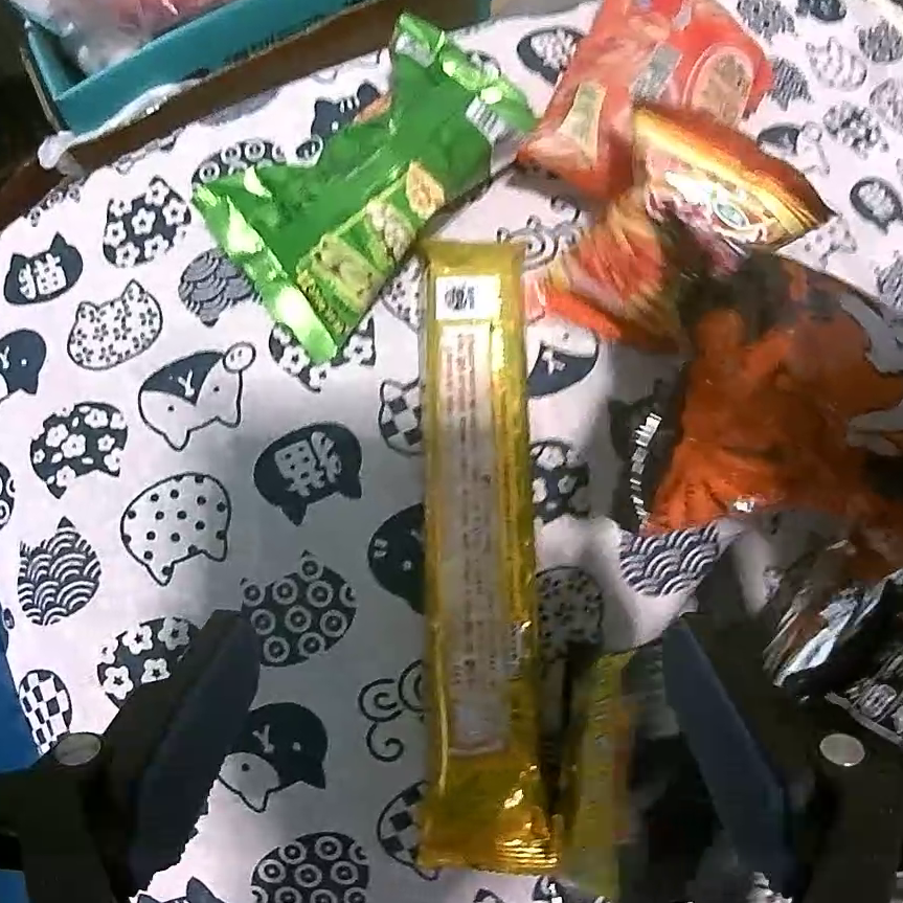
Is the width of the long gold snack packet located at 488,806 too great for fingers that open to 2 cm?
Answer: yes
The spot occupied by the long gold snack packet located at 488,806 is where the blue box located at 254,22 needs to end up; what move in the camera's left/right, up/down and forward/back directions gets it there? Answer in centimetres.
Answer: right 14.1, down 38.3, back 16.7
